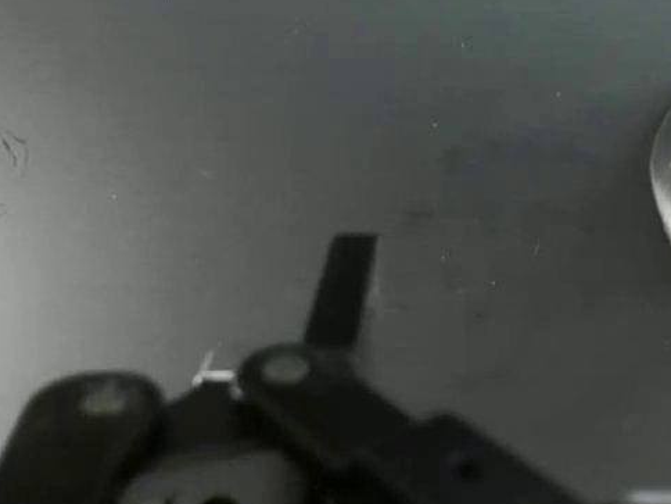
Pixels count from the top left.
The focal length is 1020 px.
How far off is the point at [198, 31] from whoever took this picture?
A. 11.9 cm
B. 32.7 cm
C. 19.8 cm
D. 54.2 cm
D
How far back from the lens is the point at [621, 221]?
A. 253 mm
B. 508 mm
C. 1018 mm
B
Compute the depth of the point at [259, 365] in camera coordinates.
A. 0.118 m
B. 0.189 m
A
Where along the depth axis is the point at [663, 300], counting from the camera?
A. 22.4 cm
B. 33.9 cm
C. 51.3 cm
C
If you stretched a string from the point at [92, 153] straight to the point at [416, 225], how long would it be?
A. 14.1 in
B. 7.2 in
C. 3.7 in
B
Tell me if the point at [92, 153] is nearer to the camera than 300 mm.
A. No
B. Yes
A
